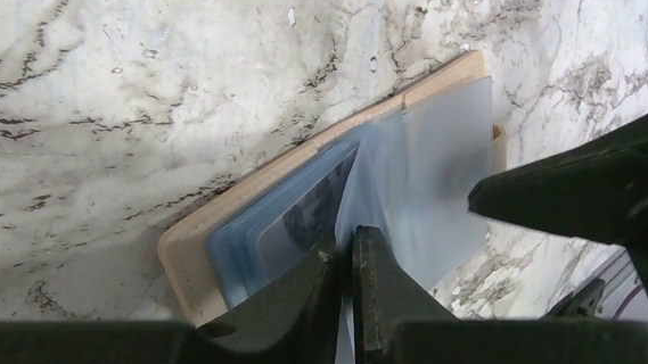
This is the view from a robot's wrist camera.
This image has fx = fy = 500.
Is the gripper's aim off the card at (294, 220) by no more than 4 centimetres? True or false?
true
